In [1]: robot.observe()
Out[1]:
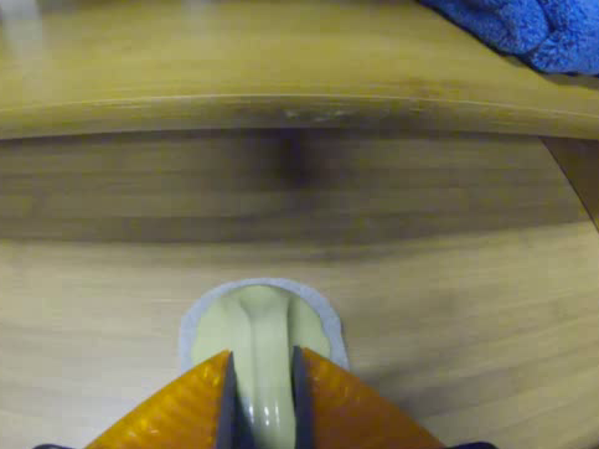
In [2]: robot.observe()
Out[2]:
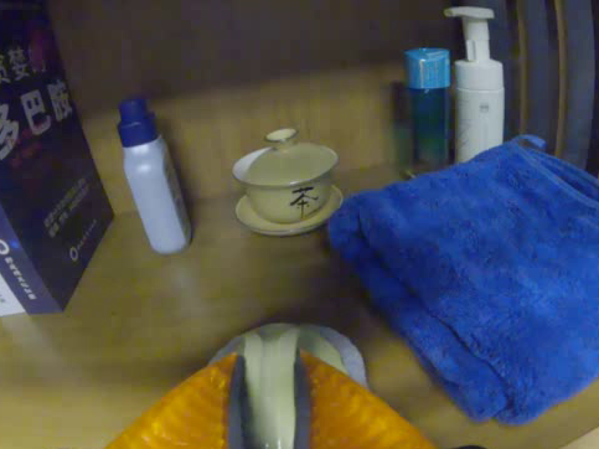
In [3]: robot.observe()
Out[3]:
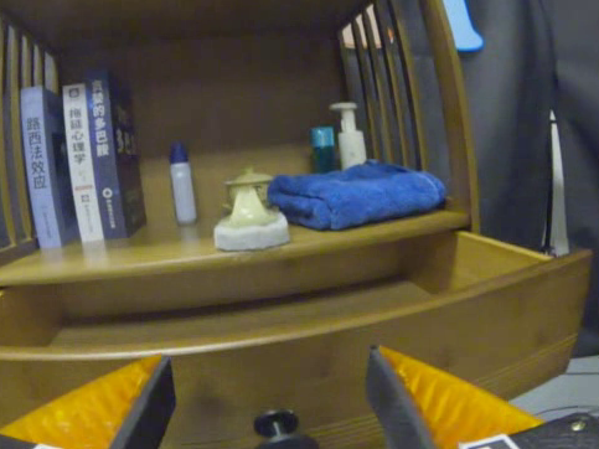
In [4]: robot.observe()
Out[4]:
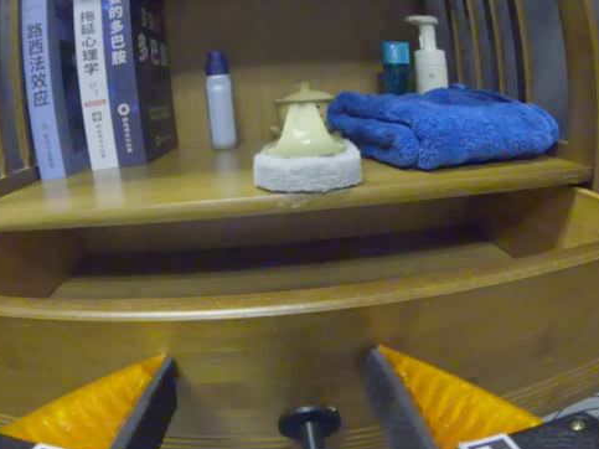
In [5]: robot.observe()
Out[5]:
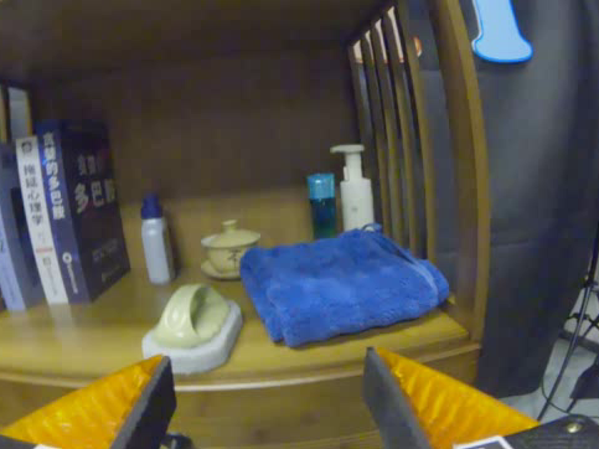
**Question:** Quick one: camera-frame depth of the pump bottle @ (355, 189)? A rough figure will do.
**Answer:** Roughly 0.54 metres from the viewpoint.

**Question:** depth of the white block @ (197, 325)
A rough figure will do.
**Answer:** 0.32 metres from the camera.

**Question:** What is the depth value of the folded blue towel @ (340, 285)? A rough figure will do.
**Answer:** Looks like 0.35 metres.

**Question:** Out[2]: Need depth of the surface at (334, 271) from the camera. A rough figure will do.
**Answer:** 0.27 metres from the camera.

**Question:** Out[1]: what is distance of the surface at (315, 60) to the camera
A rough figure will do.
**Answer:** Looks like 0.13 metres.

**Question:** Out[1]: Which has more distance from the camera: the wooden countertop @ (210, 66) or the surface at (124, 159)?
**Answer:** I think the surface at (124, 159).

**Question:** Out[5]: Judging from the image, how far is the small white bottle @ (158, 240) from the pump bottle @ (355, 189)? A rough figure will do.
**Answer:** roughly 0.28 metres

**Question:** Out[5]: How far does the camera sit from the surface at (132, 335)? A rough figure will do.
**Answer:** Around 0.37 metres.

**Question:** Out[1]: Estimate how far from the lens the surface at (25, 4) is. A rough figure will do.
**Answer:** It's roughly 0.18 metres from the lens.

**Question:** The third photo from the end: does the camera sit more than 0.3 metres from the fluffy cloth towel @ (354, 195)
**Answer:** Yes

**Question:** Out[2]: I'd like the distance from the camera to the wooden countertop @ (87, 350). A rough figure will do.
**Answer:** Somewhere near 0.22 metres.

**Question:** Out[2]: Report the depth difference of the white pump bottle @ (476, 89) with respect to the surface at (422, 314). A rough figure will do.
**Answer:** Just about 0.12 metres.

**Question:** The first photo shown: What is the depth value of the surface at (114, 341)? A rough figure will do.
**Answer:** I'd estimate 0.18 metres.

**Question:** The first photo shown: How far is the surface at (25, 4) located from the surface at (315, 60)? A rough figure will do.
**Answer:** The distance is about 0.21 metres.

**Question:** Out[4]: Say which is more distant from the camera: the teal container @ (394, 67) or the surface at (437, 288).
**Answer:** Looks like the teal container @ (394, 67).

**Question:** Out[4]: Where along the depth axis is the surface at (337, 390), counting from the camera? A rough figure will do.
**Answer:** 0.15 metres, roughly.

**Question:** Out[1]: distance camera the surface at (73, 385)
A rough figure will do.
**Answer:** The surface at (73, 385) sits about 0.16 metres away.

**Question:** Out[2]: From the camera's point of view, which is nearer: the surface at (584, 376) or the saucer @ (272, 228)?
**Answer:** Looks like the surface at (584, 376).

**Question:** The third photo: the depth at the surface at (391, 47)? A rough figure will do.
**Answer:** I'd estimate 0.54 metres.

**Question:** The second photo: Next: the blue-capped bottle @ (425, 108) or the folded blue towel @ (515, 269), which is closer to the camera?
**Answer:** The folded blue towel sits closer.

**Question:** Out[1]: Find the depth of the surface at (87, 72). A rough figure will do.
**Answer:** It's roughly 0.12 metres from the lens.

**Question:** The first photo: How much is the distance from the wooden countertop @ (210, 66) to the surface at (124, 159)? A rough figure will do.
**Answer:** Best guess: 0.15 metres.

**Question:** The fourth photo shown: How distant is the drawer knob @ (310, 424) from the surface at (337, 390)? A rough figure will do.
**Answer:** Roughly 0.02 metres in a straight line.

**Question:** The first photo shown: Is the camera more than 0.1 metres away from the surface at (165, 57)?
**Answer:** Yes

